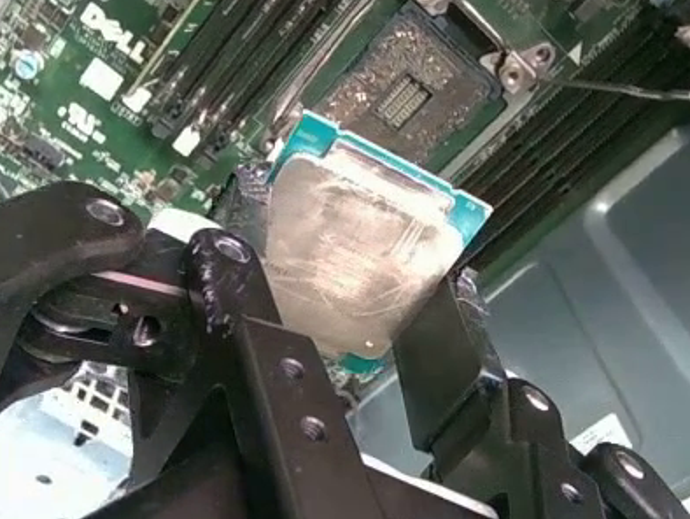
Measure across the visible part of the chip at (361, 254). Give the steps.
Physical size ≈ 4.1 cm
Opposite edges: (266, 202), (430, 292)
Apparent size = √((430 − 266)² + (292 − 202)²) = 187 px
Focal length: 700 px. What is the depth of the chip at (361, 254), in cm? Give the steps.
Distance = focal length × physical size / apparent size = 700 × 4.1 / 187 = 15.3 cm
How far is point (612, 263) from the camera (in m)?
0.27
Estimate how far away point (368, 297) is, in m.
0.15
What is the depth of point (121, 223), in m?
0.10
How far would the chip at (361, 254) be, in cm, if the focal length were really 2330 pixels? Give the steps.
Distance = focal length × physical size / apparent size = 2330 × 4.1 / 187 = 51.1 cm
